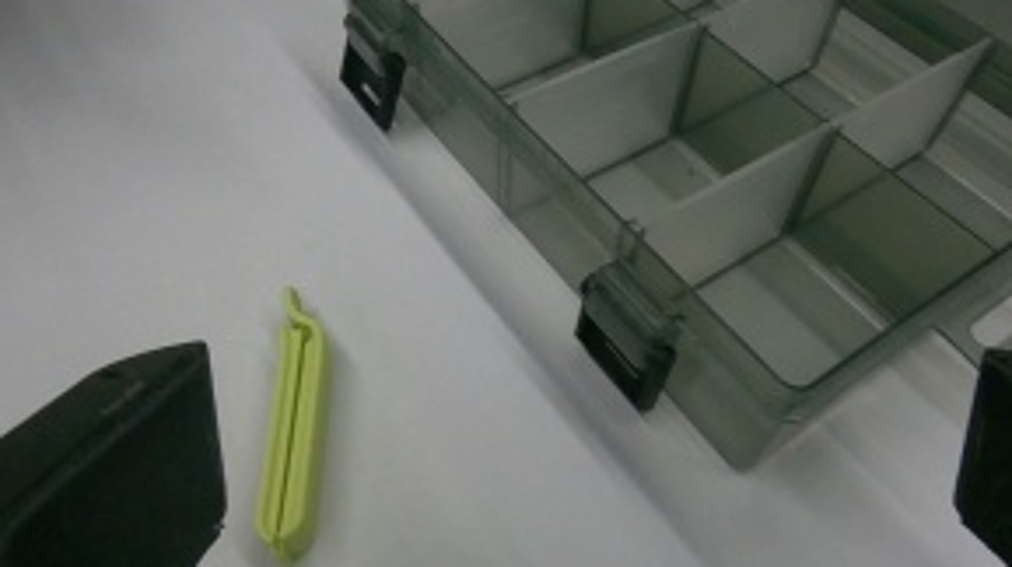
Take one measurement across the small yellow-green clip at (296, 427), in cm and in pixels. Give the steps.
Physical span ≈ 5.7 cm
Edge pixels: (280, 561), (311, 315)
Span in pixels = √((311 − 280)² + (561 − 315)²) = 248 px
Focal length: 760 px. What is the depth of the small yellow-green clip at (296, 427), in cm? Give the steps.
Distance = focal length × physical span ÷ span in pixels = 760 × 5.7 ÷ 248 = 17.5 cm
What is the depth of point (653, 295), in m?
0.161
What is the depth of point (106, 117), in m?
0.238
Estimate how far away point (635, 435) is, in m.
0.181
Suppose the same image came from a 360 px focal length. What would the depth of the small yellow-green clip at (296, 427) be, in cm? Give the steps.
Distance = focal length × physical span ÷ span in pixels = 360 × 5.7 ÷ 248 = 8.3 cm
